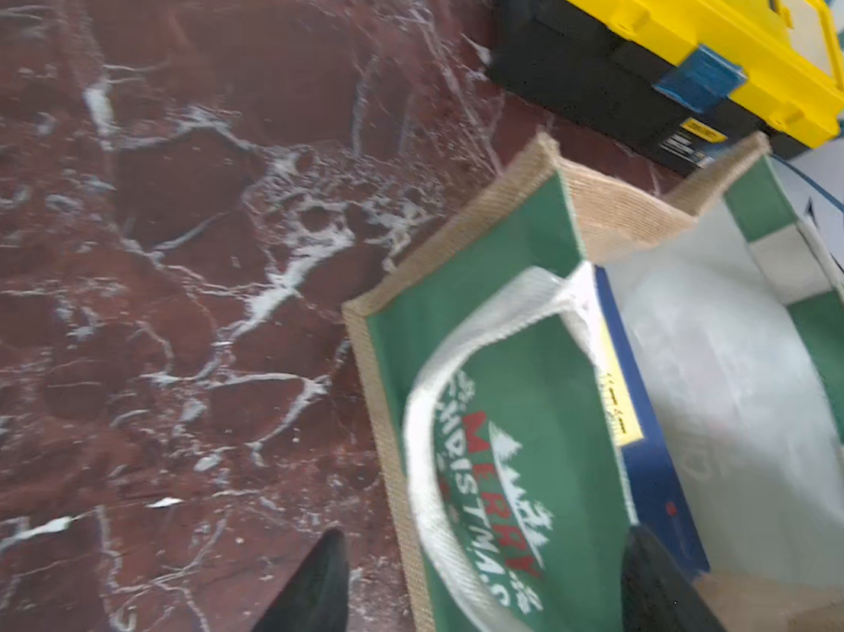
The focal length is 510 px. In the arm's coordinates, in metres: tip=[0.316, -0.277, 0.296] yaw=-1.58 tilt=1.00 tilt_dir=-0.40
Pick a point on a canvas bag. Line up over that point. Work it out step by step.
Canvas bag: at (476, 330)
Spot straight below the gripper: (251, 516)
Gap right in the image: about 0.044 m
Gap up in the image: about 0.066 m
Image right, in the arm's axes = (cos(yaw), sin(yaw)) = (cos(-1.58), sin(-1.58)) = (-0.009, -1.000)
Image up, in the arm's axes = (-sin(yaw), cos(yaw)) = (1.000, -0.009)
Move = gap right * image right + gap up * image up = 0.044 * (-0.009, -1.000) + 0.066 * (1.000, -0.009) = (0.066, -0.045) m
New position = tip + move = (0.316, -0.277) + (0.066, -0.045) = (0.382, -0.322) m
Length of the move = sqrt(0.066^2 + (-0.045)^2) = 0.080 m
Lined up already (within 0.02 m)? 0.080 >= 0.02, so no
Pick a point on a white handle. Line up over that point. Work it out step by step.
White handle: at (538, 295)
Spot straight below the gripper: (251, 516)
Gap right in the image: about 0.051 m
Gap up in the image: about 0.071 m
Image right, in the arm's axes = (cos(yaw), sin(yaw)) = (cos(-1.58), sin(-1.58)) = (-0.009, -1.000)
Image up, in the arm's axes = (-sin(yaw), cos(yaw)) = (1.000, -0.009)
Move = gap right * image right + gap up * image up = 0.051 * (-0.009, -1.000) + 0.071 * (1.000, -0.009) = (0.071, -0.052) m
New position = tip + move = (0.316, -0.277) + (0.071, -0.052) = (0.387, -0.329) m
Length of the move = sqrt(0.071^2 + (-0.052)^2) = 0.088 m
Lined up already (within 0.02 m)? 0.088 >= 0.02, so no
